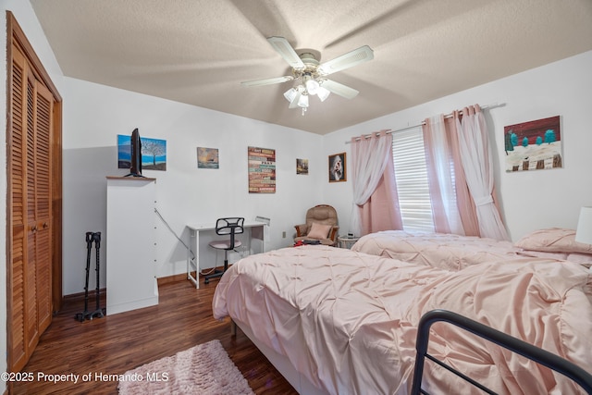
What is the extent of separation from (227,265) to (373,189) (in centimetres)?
273

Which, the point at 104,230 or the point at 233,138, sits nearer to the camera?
the point at 104,230

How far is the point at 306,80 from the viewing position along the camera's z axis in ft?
7.61

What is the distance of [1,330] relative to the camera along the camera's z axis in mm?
1285

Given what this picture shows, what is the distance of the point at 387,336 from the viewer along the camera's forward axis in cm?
96

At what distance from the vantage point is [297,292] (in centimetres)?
137

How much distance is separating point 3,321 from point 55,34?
2.26 m

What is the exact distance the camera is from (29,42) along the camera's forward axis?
1.70 m

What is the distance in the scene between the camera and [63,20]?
1.87 metres

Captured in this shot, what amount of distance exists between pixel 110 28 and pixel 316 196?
404 cm

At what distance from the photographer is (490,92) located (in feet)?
9.62

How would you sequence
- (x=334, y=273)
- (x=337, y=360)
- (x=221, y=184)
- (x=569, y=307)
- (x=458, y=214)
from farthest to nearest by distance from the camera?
(x=221, y=184)
(x=458, y=214)
(x=334, y=273)
(x=337, y=360)
(x=569, y=307)

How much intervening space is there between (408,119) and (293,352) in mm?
3720

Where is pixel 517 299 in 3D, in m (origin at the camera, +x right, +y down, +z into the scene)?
(0.83, 0.38, 0.88)

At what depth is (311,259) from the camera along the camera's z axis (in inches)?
78.2

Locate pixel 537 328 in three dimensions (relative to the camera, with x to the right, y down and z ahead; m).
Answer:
(0.79, 0.43, 0.76)

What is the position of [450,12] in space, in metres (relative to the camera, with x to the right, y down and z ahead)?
(1.19, -1.42, 1.79)

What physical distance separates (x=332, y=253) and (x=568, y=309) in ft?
5.00

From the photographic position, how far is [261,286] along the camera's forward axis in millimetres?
1587

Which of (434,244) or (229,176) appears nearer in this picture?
(434,244)

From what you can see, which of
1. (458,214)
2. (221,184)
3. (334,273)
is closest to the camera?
(334,273)

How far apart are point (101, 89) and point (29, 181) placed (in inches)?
68.0

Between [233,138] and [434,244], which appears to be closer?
[434,244]
